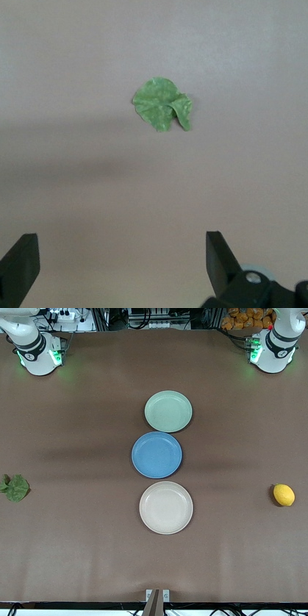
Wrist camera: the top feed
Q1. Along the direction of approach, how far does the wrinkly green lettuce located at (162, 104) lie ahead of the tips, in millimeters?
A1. I'd say 427 millimeters.

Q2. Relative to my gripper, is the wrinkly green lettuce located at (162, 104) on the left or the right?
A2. The wrinkly green lettuce located at (162, 104)? right.

